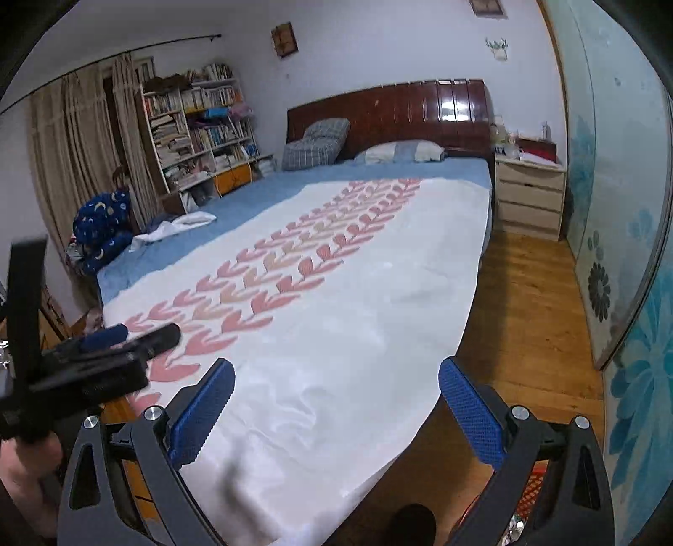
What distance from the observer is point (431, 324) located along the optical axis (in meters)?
0.37

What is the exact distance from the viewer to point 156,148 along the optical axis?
1.82 metres

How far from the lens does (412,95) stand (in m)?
1.57

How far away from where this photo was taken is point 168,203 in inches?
86.64

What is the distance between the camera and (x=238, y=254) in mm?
713

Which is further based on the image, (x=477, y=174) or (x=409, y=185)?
(x=477, y=174)

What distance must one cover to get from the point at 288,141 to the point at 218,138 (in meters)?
0.85

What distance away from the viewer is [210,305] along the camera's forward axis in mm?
515

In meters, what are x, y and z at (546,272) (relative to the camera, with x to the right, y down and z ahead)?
(1.189, -0.081, 1.135)

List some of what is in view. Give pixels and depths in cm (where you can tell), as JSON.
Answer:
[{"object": "floral sliding door", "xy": [631, 251]}, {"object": "pale nightstand", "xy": [530, 193], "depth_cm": 130.1}, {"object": "orange-red basket", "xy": [534, 495]}]

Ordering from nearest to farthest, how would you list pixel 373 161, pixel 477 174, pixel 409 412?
pixel 409 412, pixel 477 174, pixel 373 161

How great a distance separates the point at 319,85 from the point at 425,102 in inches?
44.80

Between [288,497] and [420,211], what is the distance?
761 mm

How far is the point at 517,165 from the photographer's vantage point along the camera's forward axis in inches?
49.10

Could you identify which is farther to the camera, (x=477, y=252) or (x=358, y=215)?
(x=358, y=215)

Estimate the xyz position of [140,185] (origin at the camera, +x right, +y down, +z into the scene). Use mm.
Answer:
(-2111, -1074, 2010)

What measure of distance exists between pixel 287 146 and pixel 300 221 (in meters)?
1.60

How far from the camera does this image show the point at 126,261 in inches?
45.92
